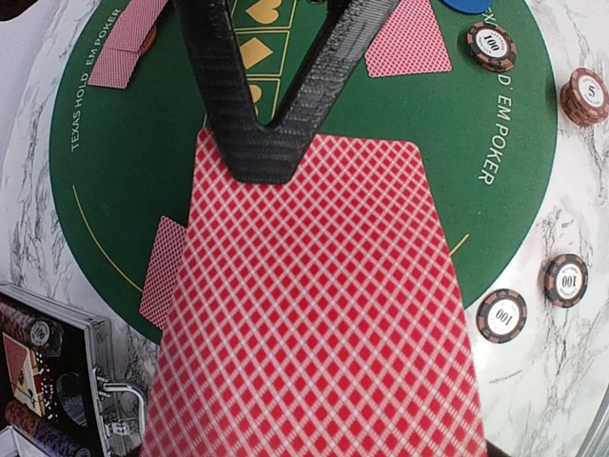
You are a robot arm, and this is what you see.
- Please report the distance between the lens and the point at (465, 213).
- 19.9 cm
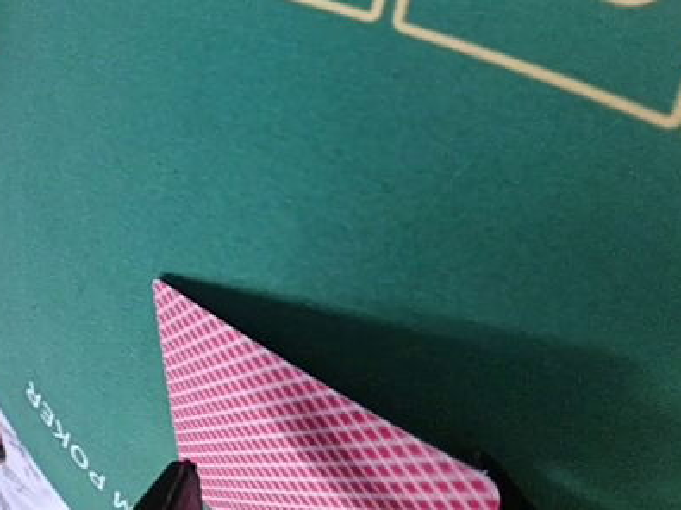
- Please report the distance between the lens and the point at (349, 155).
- 9.3 cm
